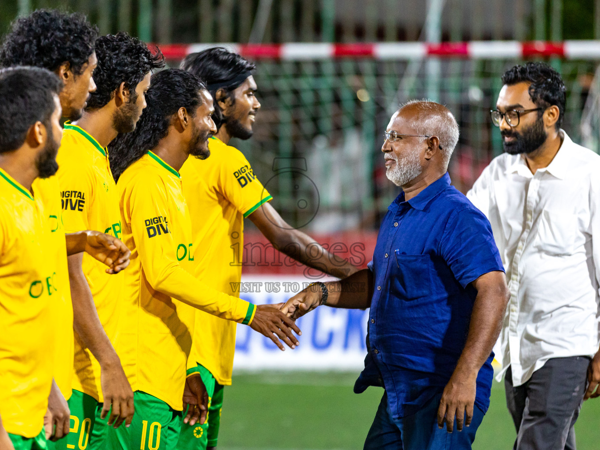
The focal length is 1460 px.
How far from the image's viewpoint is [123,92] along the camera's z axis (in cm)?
615

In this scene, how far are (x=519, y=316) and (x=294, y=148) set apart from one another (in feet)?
48.5

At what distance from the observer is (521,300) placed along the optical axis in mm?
7561

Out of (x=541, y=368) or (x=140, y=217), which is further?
(x=541, y=368)

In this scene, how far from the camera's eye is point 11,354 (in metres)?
4.48

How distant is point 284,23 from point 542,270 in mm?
19656

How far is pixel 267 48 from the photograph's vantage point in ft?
52.6

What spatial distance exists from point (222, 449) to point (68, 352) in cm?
580

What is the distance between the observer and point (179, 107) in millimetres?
6690

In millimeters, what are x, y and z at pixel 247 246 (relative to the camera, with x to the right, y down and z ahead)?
(-642, 259, 17718)

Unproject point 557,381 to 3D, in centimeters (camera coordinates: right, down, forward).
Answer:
(126, 77, 715)

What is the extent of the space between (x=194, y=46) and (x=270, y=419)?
4743 millimetres

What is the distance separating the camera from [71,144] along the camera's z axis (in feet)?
19.1

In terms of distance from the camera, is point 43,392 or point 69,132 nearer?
point 43,392

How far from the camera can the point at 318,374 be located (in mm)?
15360

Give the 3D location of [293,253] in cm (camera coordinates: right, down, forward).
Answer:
(-3, 16, 806)

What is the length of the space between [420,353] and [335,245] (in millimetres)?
10290

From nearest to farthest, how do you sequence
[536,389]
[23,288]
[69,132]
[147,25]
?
[23,288] < [69,132] < [536,389] < [147,25]

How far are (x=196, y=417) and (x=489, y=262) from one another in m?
1.95

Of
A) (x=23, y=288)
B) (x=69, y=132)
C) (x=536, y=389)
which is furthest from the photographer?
(x=536, y=389)

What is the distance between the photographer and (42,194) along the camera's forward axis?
494 centimetres

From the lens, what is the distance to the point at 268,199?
771 cm

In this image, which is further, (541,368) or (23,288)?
(541,368)
